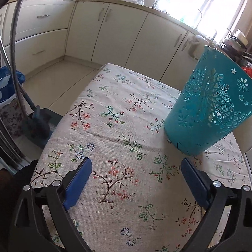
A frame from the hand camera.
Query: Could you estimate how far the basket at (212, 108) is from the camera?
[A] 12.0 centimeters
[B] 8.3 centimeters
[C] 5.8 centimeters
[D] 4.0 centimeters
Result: A
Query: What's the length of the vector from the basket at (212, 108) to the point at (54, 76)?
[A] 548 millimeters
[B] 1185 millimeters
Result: B
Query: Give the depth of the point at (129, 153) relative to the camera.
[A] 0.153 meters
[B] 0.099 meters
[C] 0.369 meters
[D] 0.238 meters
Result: A
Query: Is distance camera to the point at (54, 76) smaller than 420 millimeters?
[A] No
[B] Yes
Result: A
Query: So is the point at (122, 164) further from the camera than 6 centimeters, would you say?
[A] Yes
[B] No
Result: A
